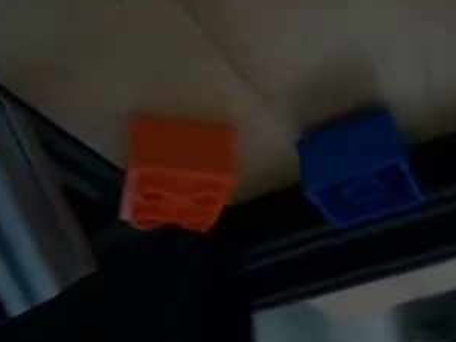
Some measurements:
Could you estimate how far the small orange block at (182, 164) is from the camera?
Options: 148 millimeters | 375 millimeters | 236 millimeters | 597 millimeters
148 millimeters
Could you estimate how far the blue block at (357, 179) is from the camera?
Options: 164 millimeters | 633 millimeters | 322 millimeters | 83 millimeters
164 millimeters
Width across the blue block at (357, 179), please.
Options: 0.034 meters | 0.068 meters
0.034 meters
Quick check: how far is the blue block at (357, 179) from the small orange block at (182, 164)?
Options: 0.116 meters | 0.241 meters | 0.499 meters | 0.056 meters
0.056 meters
